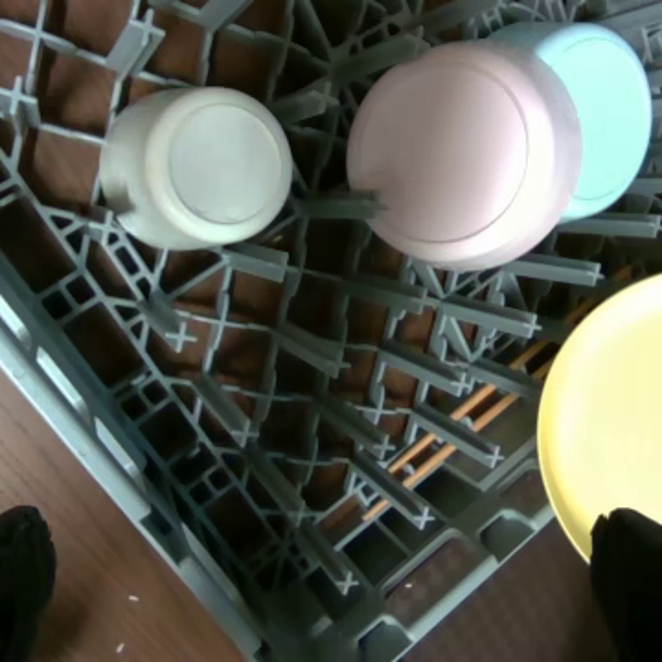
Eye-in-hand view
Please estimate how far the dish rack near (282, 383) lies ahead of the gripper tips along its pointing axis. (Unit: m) 0.25 metres along the approach axis.
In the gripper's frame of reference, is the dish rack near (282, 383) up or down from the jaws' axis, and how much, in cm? Go 12 centimetres down.
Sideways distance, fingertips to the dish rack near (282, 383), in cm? Approximately 2 centimetres to the left.
